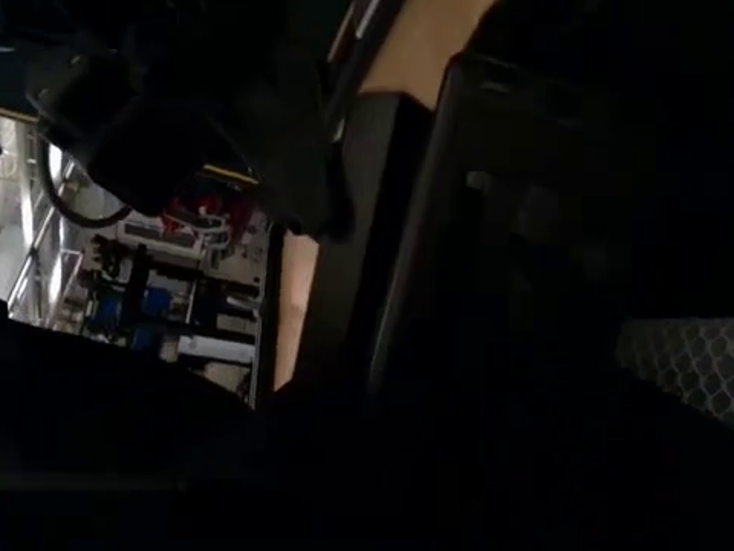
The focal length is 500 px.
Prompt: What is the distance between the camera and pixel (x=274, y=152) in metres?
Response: ~0.187 meters

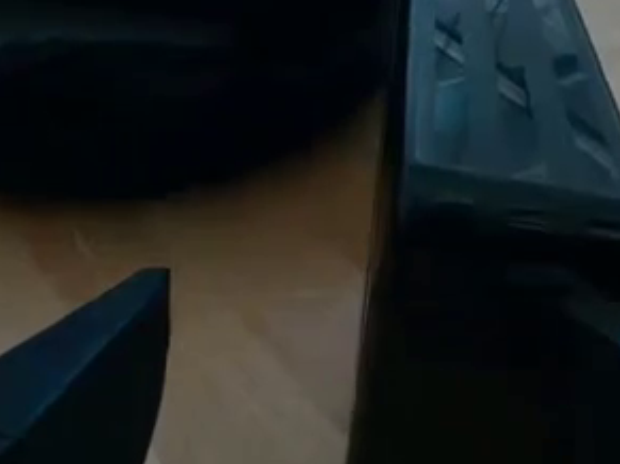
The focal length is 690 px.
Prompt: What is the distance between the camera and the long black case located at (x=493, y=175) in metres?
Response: ~0.100 meters

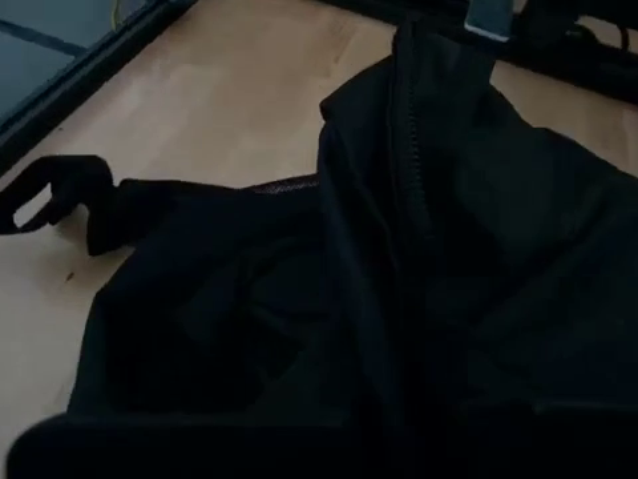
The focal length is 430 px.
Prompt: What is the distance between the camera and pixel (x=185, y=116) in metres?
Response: ~0.369 meters

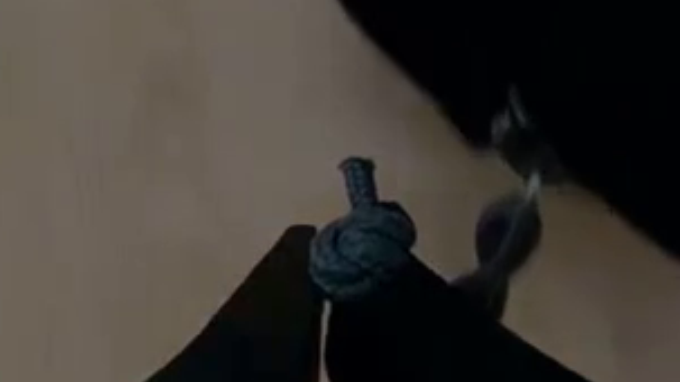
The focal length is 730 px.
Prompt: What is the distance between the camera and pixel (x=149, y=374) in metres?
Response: ~0.194 meters

